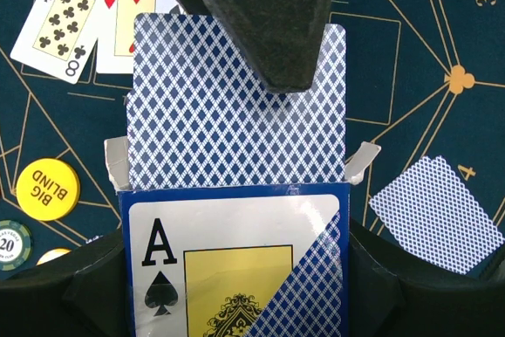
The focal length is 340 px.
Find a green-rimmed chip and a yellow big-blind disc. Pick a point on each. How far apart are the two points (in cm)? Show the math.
Green-rimmed chip: pixel (8, 241), depth ≈ 27.5 cm
Yellow big-blind disc: pixel (48, 185), depth ≈ 27.5 cm
Gap across the image ≈ 5.6 cm
Depth gap = 27.5 − 27.5 = 0.0 cm
Straight-line distance = √(gap across the image² + depth gap²) = √(5.6² + 0.0²) = 5.6 cm
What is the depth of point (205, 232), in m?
0.095
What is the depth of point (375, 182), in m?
0.278
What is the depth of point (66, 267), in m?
0.079
